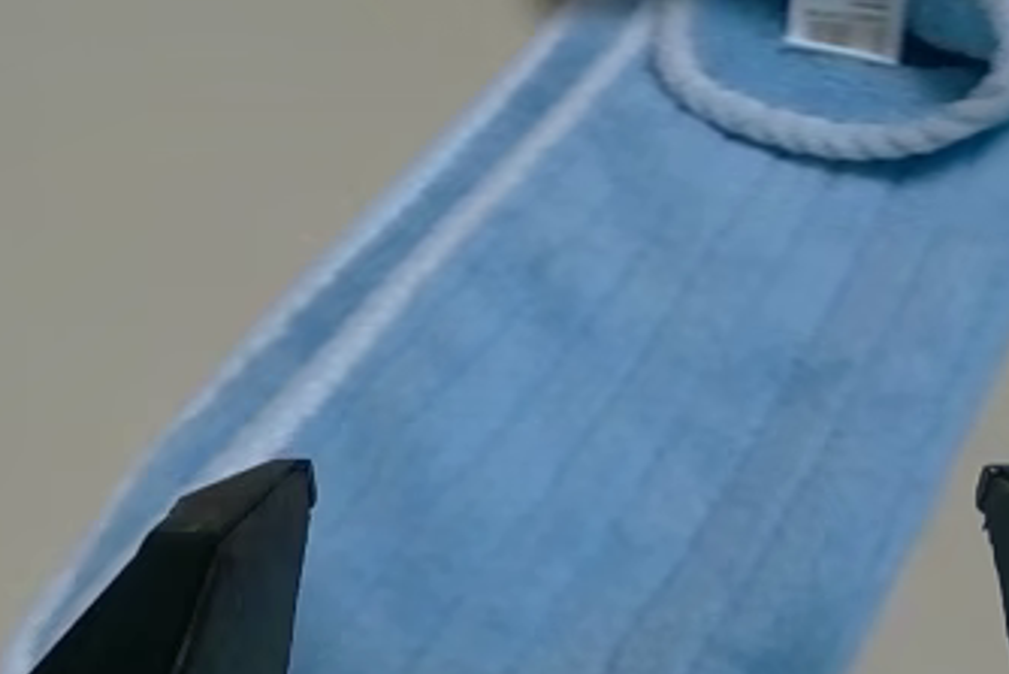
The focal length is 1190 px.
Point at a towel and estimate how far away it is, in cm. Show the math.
Position in the image: (632, 388)
Opposite edges: (381, 203), (894, 573)
Apparent size = √((894 − 381)² + (573 − 203)²) = 633 px
True size ≈ 12.7 cm
Distance from the camera = focal length × true size ÷ apparent size = 1190 × 12.7 ÷ 633 = 23.9 cm
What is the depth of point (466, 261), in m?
0.24
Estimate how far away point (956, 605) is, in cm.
20.9
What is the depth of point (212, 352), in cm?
24.3
